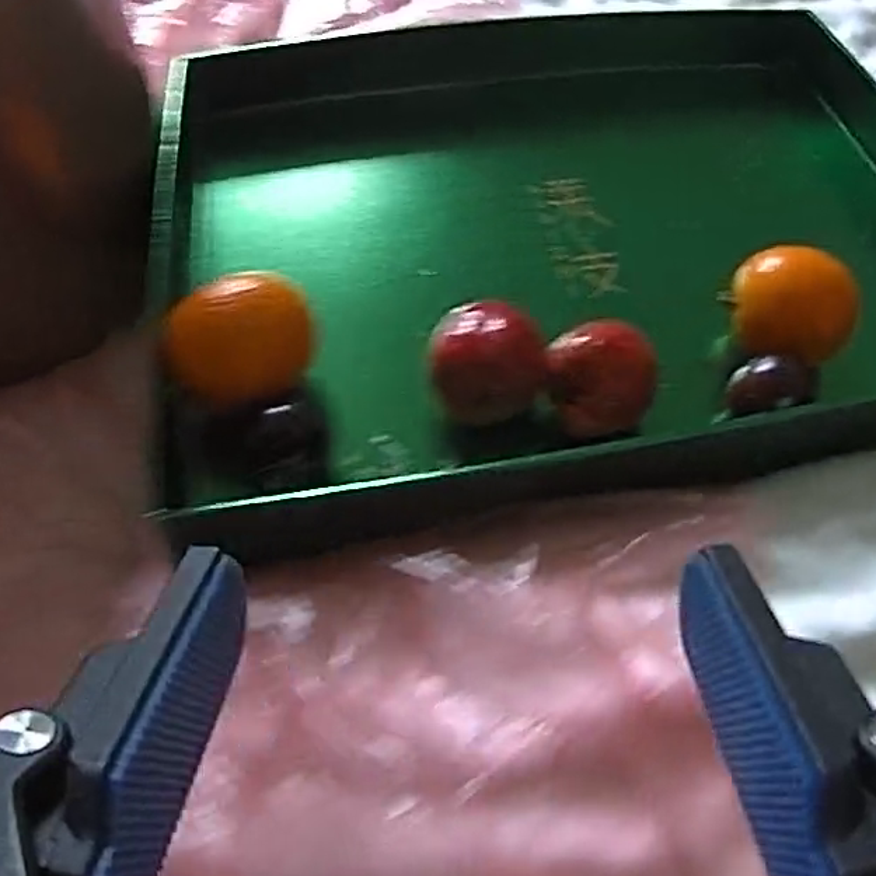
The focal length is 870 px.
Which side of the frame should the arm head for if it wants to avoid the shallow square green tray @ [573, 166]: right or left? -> left
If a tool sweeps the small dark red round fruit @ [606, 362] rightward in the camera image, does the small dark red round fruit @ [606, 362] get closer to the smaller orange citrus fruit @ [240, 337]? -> no
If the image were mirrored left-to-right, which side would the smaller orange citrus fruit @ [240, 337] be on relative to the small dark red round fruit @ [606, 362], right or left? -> right
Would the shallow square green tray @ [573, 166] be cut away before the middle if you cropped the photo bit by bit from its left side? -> no
